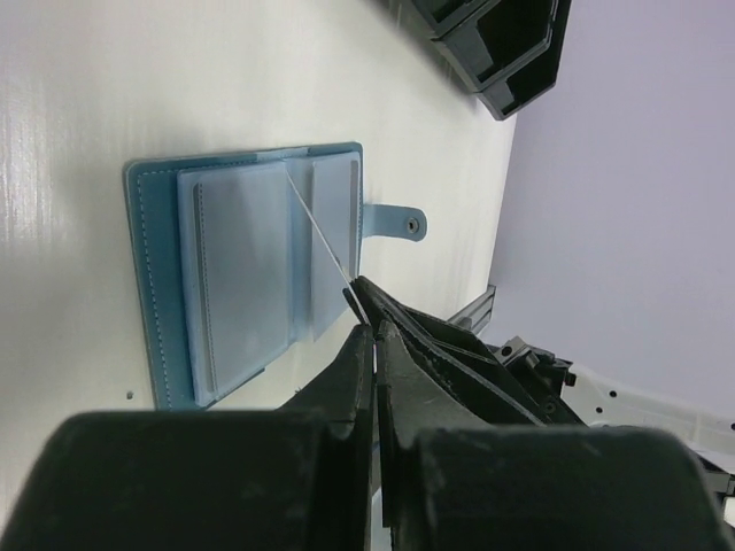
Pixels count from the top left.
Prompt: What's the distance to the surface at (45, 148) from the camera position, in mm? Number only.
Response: 119

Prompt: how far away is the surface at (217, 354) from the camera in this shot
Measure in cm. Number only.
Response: 18.4

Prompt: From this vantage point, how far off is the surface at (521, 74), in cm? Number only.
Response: 46.8

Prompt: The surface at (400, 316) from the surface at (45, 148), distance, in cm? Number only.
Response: 13.3

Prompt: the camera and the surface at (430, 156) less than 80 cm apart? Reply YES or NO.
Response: YES.

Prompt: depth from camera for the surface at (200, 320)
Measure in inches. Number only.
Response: 6.8

